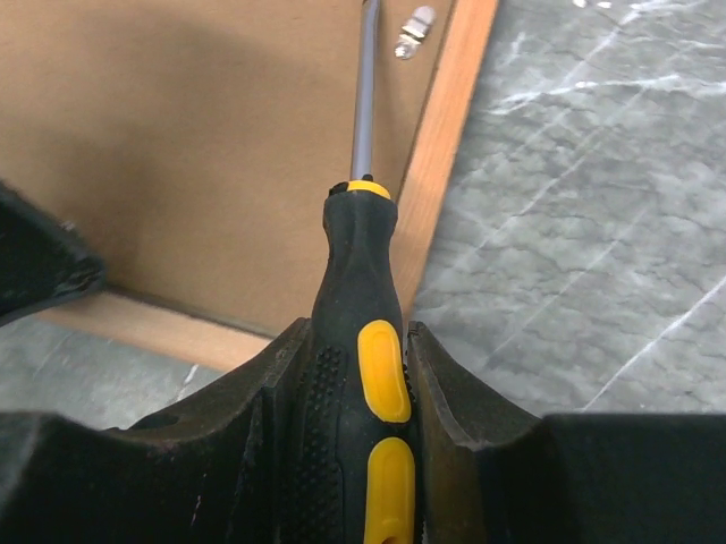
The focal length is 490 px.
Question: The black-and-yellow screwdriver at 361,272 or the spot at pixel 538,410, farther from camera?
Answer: The spot at pixel 538,410

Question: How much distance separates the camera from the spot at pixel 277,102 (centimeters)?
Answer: Approx. 18.5 centimeters

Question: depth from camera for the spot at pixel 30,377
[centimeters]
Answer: Approx. 18.7 centimeters

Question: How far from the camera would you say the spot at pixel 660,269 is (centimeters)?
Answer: Approx. 19.2 centimeters

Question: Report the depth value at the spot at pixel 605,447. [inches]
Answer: Approx. 1.3 inches

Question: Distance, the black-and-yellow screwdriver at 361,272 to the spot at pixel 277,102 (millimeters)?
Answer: Approx. 95 millimeters

